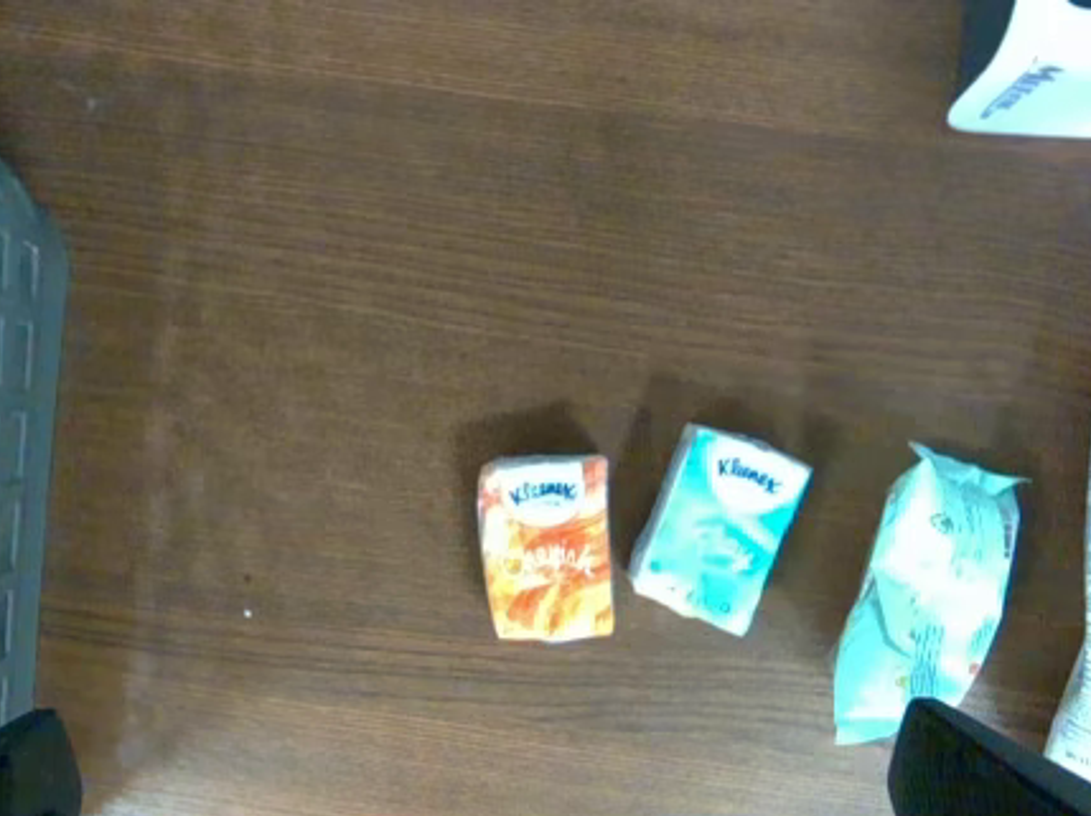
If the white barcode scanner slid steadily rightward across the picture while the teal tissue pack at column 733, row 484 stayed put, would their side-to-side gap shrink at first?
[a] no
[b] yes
a
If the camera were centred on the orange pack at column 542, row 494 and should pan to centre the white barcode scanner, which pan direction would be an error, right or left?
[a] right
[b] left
b
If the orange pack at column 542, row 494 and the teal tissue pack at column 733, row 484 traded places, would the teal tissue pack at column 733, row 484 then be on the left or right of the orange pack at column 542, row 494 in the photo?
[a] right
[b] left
b
